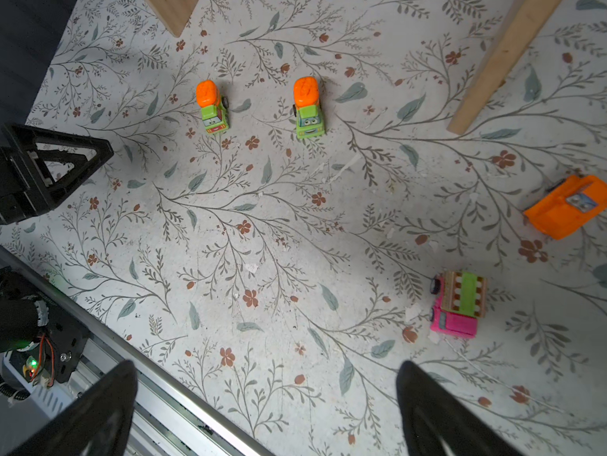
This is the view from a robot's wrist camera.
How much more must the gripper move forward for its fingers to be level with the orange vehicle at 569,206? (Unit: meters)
About 0.111 m, forward only.

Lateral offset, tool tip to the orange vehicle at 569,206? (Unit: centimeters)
Maybe 22.2 cm to the right.

